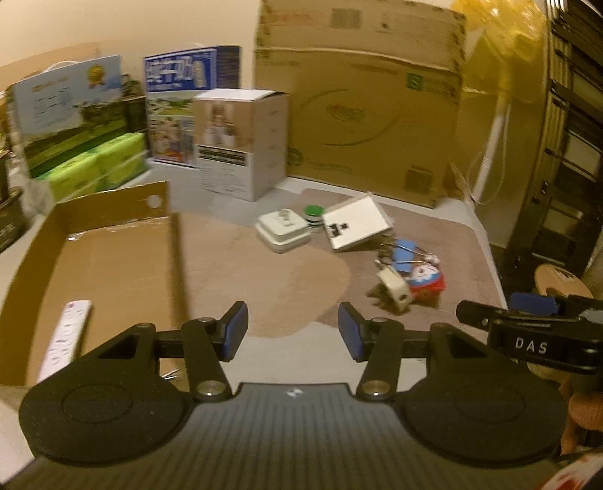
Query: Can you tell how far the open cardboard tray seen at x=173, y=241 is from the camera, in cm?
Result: 38.4 cm.
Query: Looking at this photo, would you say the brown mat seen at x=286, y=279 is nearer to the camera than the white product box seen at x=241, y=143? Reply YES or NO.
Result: YES.
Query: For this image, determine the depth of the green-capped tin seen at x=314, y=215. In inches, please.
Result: 16.2 in.
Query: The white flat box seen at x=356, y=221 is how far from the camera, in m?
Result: 0.412 m.
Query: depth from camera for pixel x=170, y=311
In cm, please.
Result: 28.3 cm.
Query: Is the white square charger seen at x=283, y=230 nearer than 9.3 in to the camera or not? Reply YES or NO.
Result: NO.
